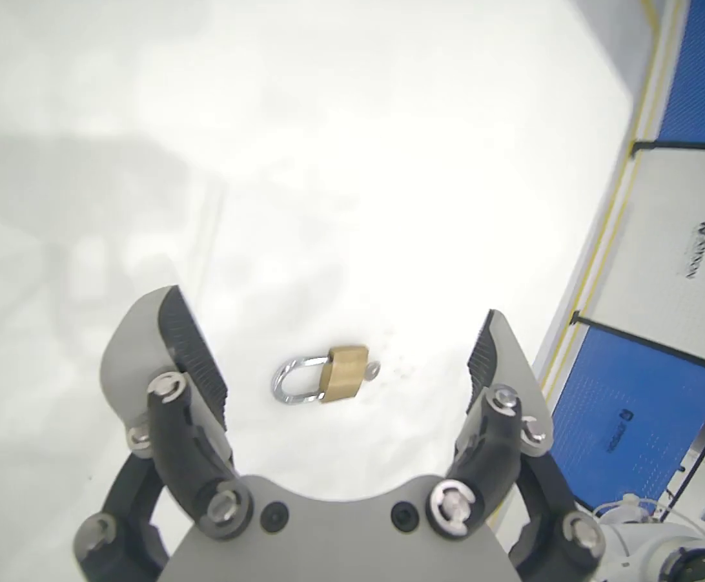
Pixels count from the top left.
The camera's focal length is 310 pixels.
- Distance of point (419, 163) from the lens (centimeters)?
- 22.6 cm
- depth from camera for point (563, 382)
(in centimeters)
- 282.2 cm
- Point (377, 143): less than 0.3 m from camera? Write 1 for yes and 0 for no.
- 1
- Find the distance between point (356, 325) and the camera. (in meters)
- 0.242 m
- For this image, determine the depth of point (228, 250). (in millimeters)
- 166 mm
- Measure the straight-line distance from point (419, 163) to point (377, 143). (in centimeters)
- 4.3 cm
